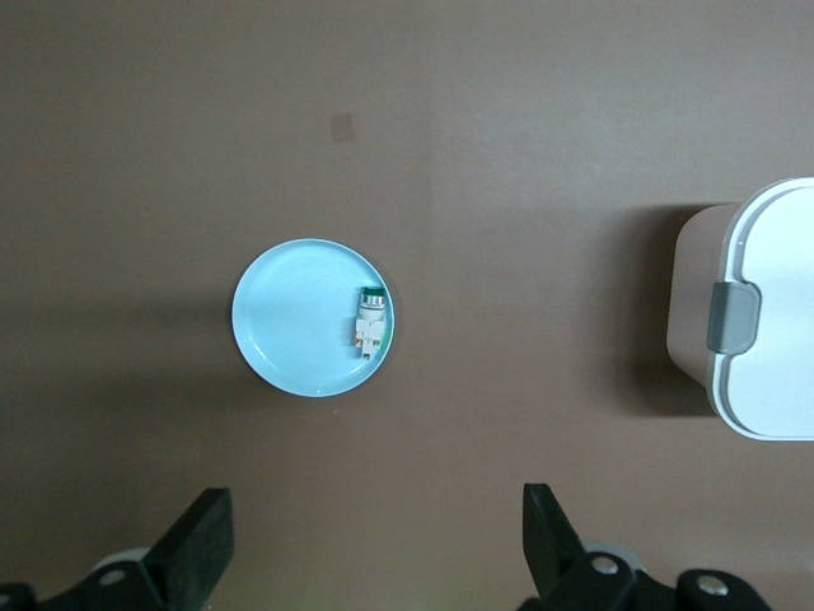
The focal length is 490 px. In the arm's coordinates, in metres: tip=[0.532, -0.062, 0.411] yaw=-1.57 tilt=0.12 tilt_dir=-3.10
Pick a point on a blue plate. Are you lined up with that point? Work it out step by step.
Blue plate: pixel (295, 306)
Going straight down, the gripper lands at: (400, 290)
Gap right in the picture ~ -0.123 m
Gap up in the picture ~ -0.015 m
Picture right, in the arm's axes = (cos(yaw), sin(yaw)) = (cos(-1.57), sin(-1.57)) = (0.001, -1.000)
Picture up, in the arm's axes = (-sin(yaw), cos(yaw)) = (1.000, 0.001)
Move = gap right * picture right + gap up * picture up = -0.123 * (0.001, -1.000) + (-0.015) * (1.000, 0.001) = (-0.015, 0.123) m
Target = tip + move = (0.532, -0.062) + (-0.015, 0.123) = (0.517, 0.061) m
Length of the move = sqrt((-0.015)**2 + 0.123**2) = 0.124 m
Lined up (within 0.02 m)? 0.124 >= 0.02, so no
